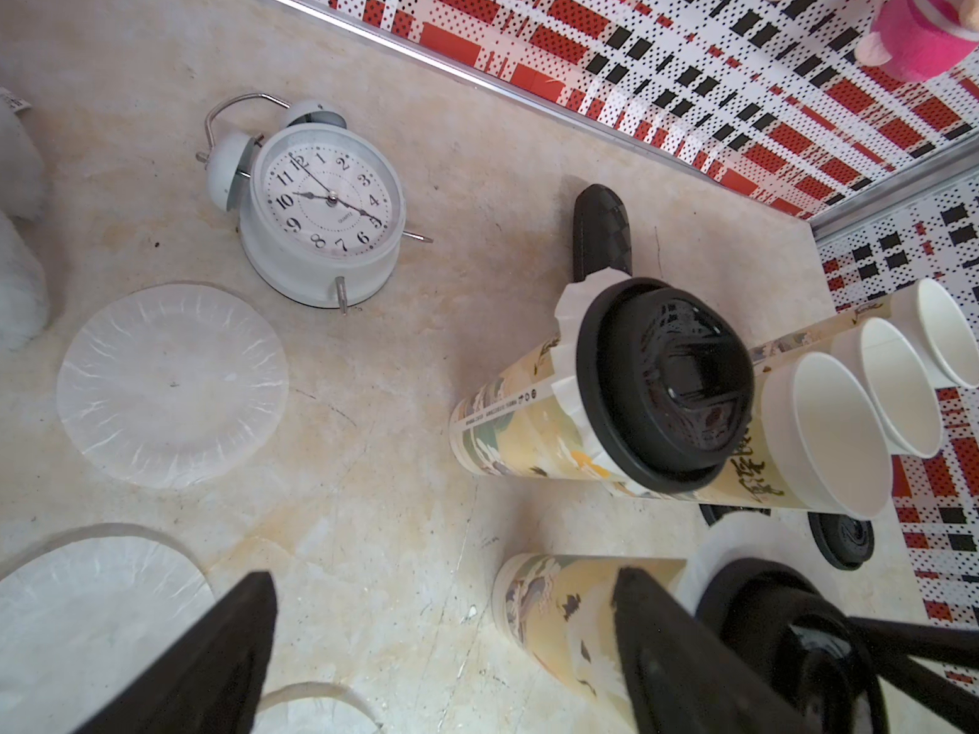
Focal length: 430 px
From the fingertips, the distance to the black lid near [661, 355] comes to 5 inches.
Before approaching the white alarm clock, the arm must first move 3 inches to the left and 2 inches up.
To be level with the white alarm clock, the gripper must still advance 10 inches.
